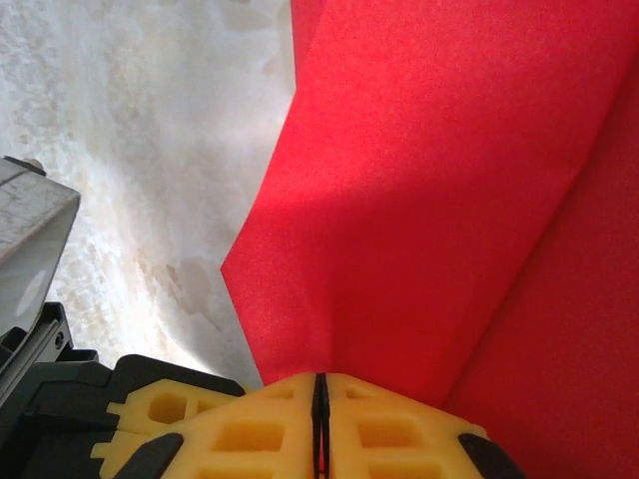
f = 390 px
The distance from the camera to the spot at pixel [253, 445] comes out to 0.070 m.
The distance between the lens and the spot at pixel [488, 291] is 0.065 m.
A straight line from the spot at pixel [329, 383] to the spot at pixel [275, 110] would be 0.067 m long.
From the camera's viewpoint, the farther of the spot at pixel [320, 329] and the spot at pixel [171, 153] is the spot at pixel [171, 153].
